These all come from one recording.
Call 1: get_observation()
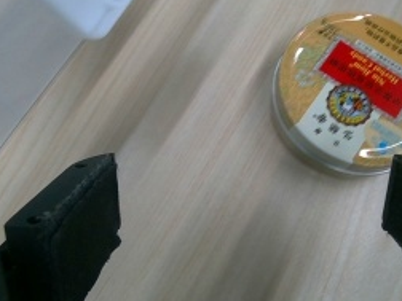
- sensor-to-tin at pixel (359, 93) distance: 13.5 cm
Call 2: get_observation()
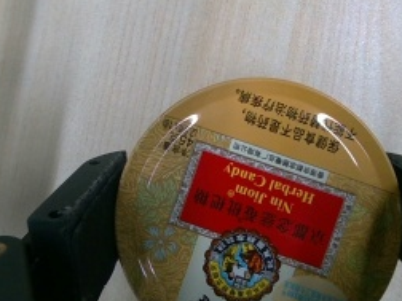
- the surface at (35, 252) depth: 6.8 cm
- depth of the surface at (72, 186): 7.8 cm
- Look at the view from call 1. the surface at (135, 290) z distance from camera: 14.0 cm
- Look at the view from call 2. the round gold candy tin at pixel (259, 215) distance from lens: 7.7 cm
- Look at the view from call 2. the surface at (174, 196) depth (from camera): 7.9 cm
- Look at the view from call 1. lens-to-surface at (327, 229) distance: 14.4 cm
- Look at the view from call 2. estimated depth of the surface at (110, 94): 11.2 cm
